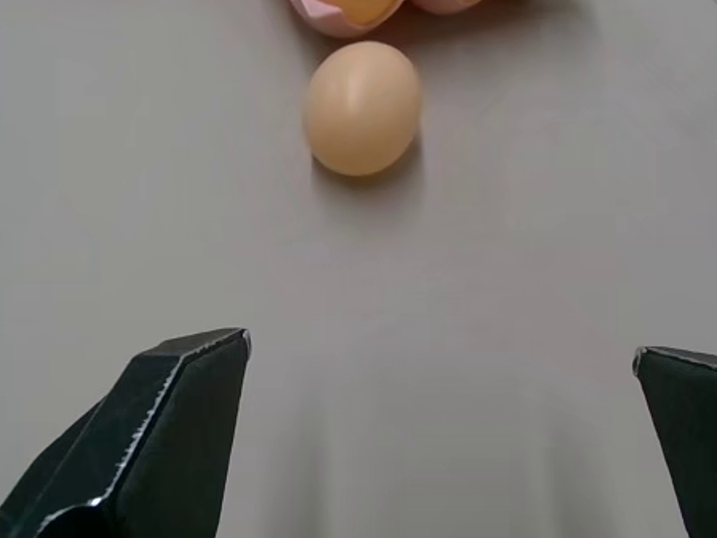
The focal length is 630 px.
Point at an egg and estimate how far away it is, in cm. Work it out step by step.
Location: (363, 102)
Opposite edges: (304, 108), (420, 108)
Apparent size = 420 - 304 = 116 px
Physical size ~ 3.8 cm
Depth = focal length * physical size / apparent size = 630 * 3.8 / 116 = 20.6 cm
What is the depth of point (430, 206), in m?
0.224
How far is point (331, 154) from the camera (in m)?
0.203
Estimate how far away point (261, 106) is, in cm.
23.2
